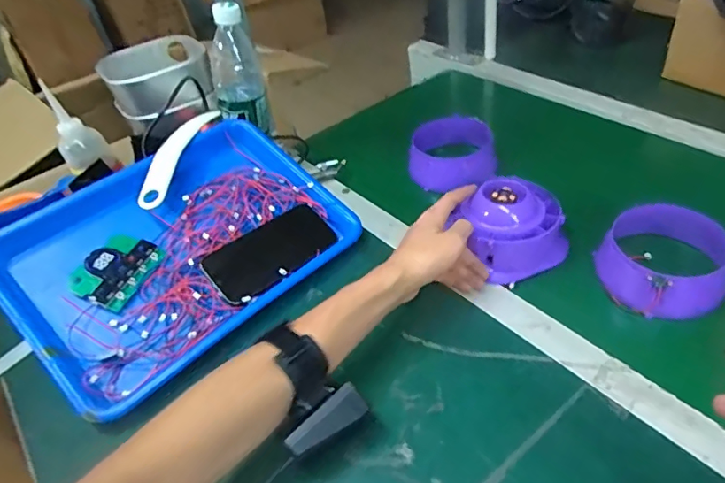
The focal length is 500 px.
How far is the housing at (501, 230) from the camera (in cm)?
56.6
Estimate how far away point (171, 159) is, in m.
0.618
